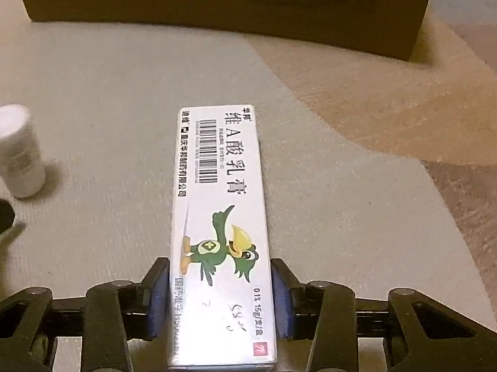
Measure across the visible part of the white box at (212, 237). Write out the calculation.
Physical size ≈ 3.4 cm
Opposite edges: (171, 237), (267, 237)
Size in pixels = 267 - 171 = 96 px
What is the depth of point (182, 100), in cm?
23.7
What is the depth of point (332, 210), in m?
0.185
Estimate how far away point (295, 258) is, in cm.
17.2
